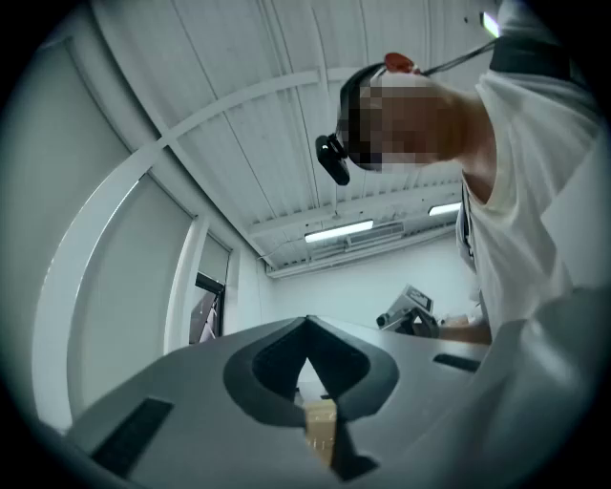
- lens-to-surface at x=267, y=167 distance: 1.6m
- lens-to-surface at x=427, y=210 distance: 2.7m
- lens-to-surface at x=308, y=212 distance: 2.3m
- lens-to-surface at x=245, y=145 distance: 1.3m
- lens-to-surface at x=280, y=237 distance: 2.8m
- lens-to-surface at x=331, y=251 distance: 3.2m
- measured depth of the surface at x=317, y=223: 2.6m
- the surface at x=308, y=212 to the surface at x=331, y=251 straight line: 1.3m
